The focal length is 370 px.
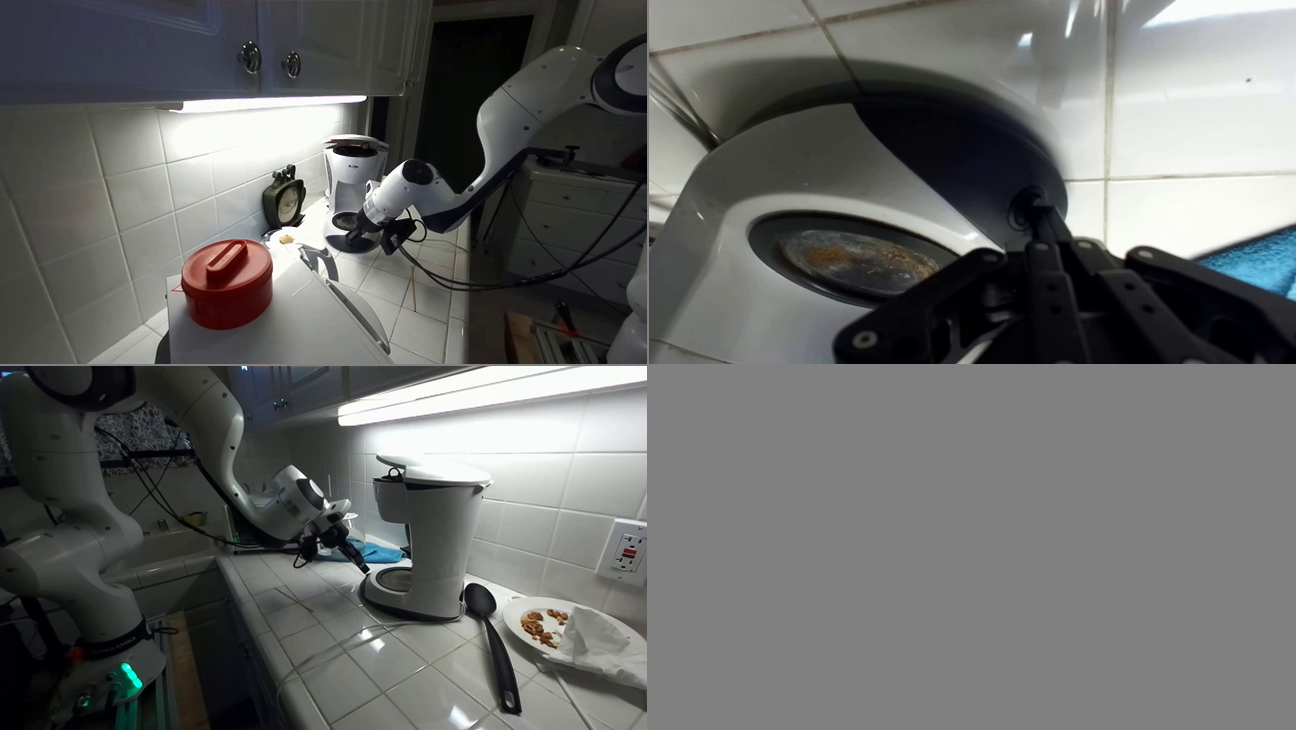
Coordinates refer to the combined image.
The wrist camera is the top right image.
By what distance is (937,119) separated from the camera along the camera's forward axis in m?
0.162

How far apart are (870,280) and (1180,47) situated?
20.1cm

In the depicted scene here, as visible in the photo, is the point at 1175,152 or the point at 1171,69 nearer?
the point at 1171,69

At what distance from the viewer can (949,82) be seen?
0.165 m

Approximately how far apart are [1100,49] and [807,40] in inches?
4.75

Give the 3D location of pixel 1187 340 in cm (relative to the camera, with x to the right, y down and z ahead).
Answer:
(4.3, 3.2, 7.6)

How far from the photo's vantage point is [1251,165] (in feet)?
0.586

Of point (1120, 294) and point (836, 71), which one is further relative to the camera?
point (836, 71)

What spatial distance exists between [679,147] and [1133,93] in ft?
0.911

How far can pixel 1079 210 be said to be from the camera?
0.233m

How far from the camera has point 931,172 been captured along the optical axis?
15.9 cm

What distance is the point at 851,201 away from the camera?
156 millimetres

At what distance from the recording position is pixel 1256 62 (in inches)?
5.31

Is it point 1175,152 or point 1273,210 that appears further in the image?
point 1273,210

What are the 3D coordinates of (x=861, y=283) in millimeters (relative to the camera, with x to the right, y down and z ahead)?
(-72, 62, 234)

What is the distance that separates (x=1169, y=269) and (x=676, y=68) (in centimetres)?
23.4

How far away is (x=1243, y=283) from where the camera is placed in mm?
106

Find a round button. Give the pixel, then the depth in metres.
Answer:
(1018, 213), 0.165 metres
